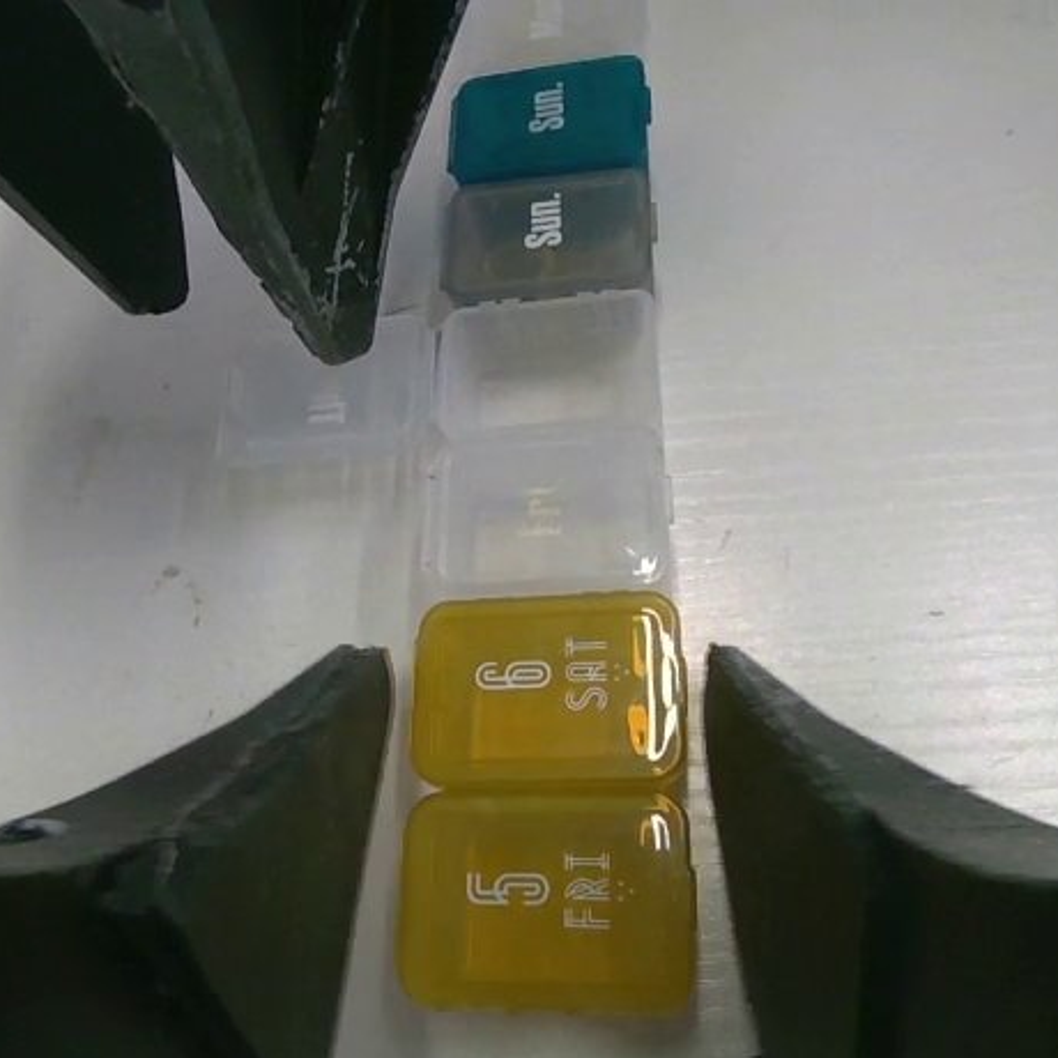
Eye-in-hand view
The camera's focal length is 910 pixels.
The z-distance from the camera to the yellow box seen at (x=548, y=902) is 12.2 cm.
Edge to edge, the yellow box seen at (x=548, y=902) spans 2.7 cm.
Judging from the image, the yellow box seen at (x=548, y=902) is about 4.0 cm long.
